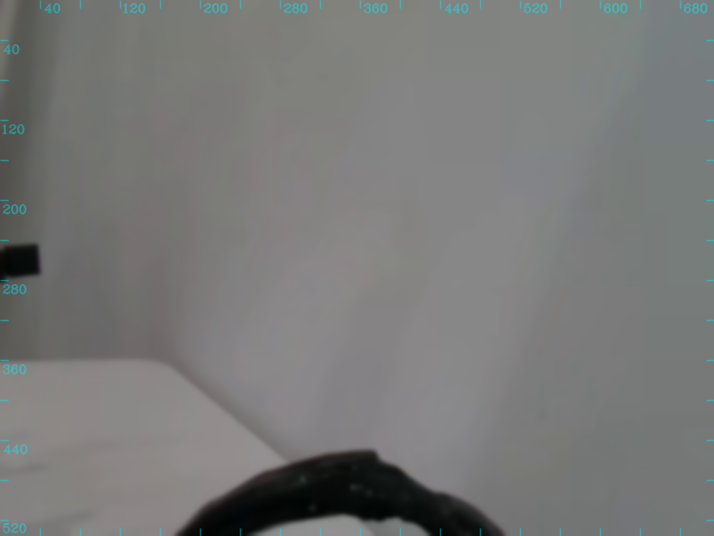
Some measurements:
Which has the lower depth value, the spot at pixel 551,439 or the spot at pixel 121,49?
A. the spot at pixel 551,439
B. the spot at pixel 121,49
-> A
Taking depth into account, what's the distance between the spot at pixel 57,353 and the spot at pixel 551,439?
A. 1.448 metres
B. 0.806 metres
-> B
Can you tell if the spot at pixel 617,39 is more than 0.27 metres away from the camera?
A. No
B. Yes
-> B
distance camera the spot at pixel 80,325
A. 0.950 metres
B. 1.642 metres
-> A
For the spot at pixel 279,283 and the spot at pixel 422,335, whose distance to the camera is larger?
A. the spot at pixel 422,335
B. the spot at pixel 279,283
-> B
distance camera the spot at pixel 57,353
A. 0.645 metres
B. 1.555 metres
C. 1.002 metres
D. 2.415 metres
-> C
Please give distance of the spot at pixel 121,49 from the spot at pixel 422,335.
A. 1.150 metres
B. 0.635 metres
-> B
